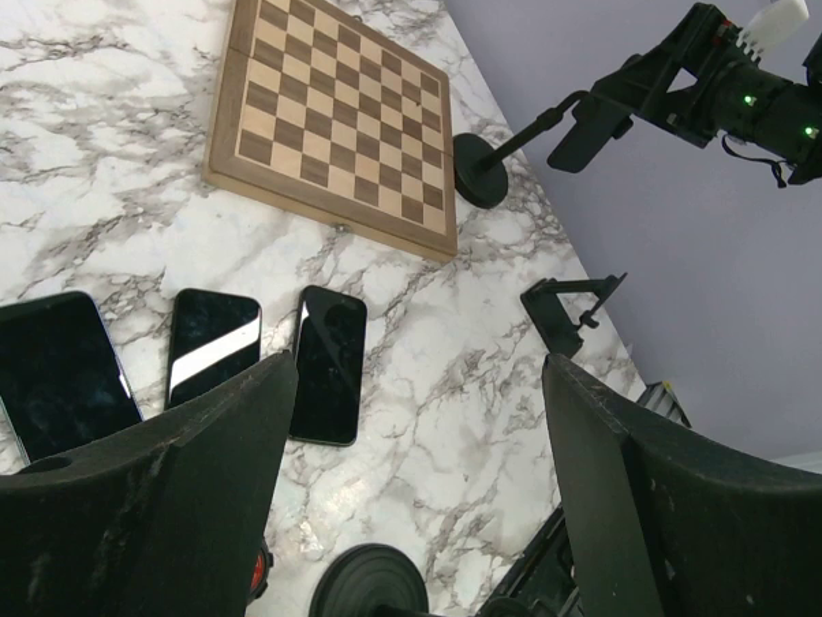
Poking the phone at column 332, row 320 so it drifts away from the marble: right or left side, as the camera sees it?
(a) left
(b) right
(a)
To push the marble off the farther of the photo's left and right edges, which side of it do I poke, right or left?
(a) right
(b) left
(b)
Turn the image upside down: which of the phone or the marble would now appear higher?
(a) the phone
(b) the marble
(a)
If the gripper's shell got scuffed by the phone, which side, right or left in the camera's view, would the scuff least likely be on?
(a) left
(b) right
(b)
